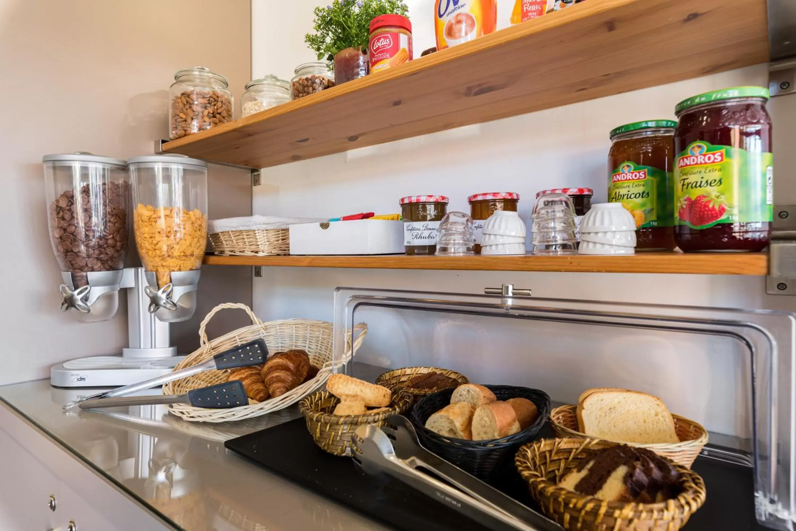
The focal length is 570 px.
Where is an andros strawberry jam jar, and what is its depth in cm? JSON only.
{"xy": [723, 171], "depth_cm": 54.7}
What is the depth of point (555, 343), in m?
0.828
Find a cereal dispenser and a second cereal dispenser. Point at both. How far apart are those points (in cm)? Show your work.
Cereal dispenser: pixel (88, 230), depth ≈ 97.4 cm
Second cereal dispenser: pixel (170, 230), depth ≈ 98.8 cm
Offset across the image ≈ 13.6 cm
Depth offset = 98.8 - 97.4 = 1.4 cm
Straight-line distance = sqrt(offset across the image^2 + depth offset^2) = sqrt(13.6^2 + 1.4^2) = 13.7 cm
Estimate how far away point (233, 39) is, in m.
1.291
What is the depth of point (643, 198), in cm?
64.7
